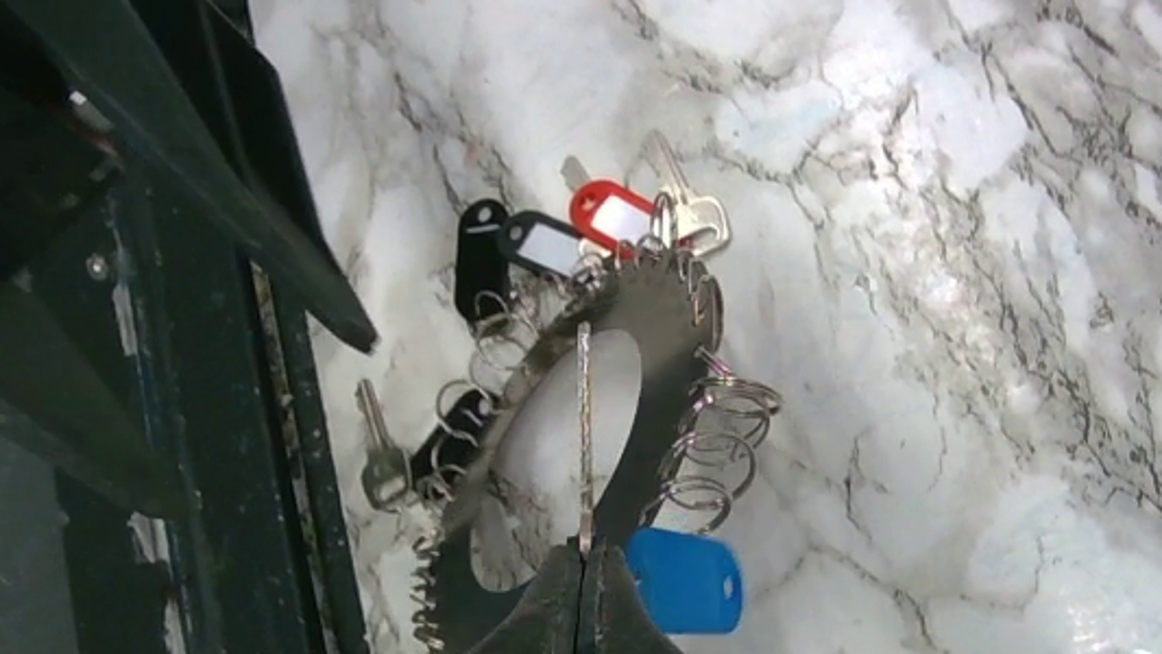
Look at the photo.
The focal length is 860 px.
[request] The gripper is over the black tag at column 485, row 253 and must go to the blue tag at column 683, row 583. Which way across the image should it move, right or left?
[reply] Right
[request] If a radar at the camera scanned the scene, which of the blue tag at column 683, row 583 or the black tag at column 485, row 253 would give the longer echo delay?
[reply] The black tag
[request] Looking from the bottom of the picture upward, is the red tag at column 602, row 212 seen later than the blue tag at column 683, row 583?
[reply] Yes
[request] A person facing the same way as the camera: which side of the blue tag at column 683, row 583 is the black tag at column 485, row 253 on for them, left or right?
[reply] Left
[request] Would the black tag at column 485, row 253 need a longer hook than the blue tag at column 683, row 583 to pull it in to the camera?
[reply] Yes
